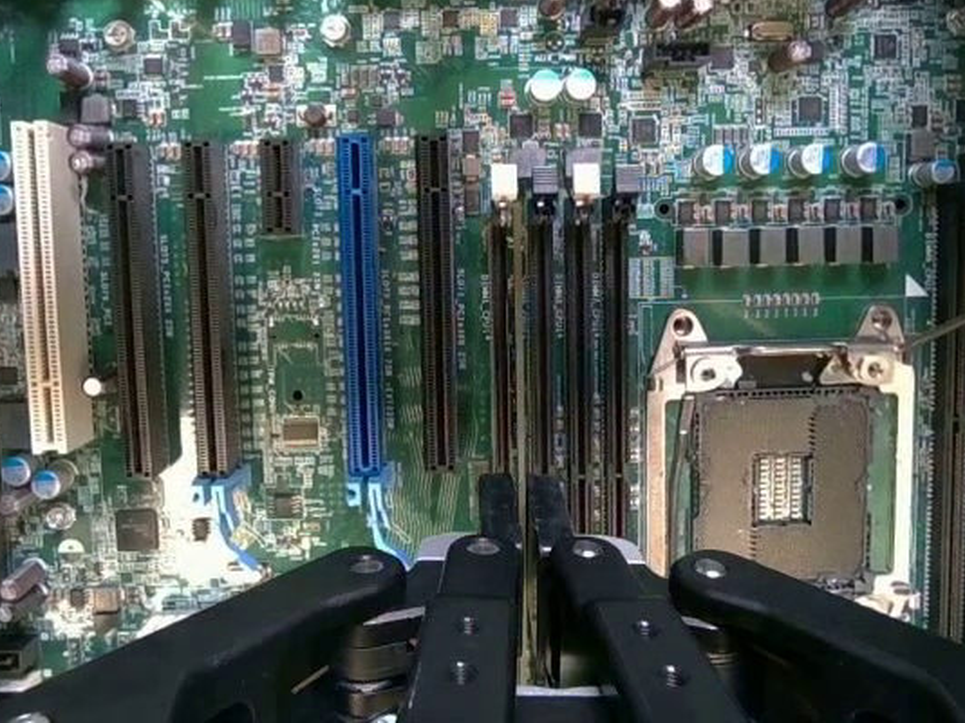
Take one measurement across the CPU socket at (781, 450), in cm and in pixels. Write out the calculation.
Real span ≈ 7.7 cm
Opposite edges: (646, 450), (913, 450)
Apparent span = 913 - 646 = 267 px
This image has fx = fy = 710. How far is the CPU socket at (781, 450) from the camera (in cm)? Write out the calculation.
Depth = focal length × real span / apparent span = 710 × 7.7 / 267 = 20.5 cm
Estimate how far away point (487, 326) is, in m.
0.198
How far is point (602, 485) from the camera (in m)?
0.200
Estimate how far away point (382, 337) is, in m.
0.198
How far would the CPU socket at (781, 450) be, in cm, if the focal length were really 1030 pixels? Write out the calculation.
Depth = focal length × real span / apparent span = 1030 × 7.7 / 267 = 29.7 cm
